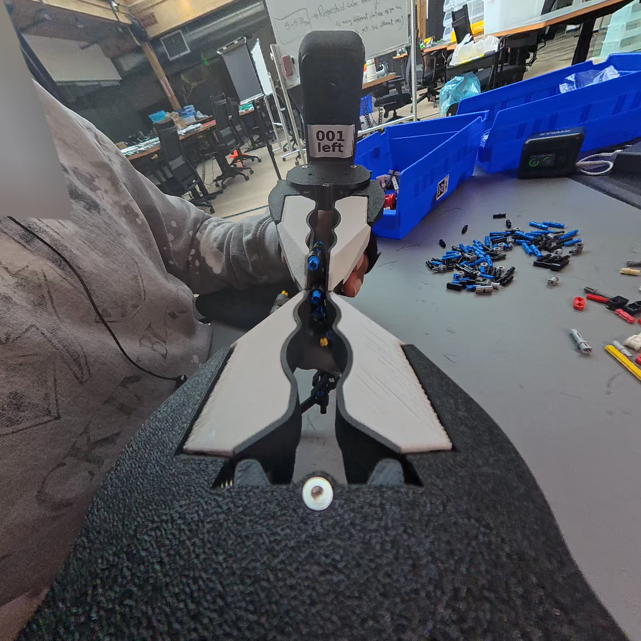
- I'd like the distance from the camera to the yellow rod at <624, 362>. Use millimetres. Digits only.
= 206
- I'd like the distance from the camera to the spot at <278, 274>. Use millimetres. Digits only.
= 364
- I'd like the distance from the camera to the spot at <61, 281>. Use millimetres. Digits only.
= 199
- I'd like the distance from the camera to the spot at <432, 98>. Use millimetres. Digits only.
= 4394
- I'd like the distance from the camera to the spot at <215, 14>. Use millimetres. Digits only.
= 4944
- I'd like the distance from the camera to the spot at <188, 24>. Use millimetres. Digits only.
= 4998
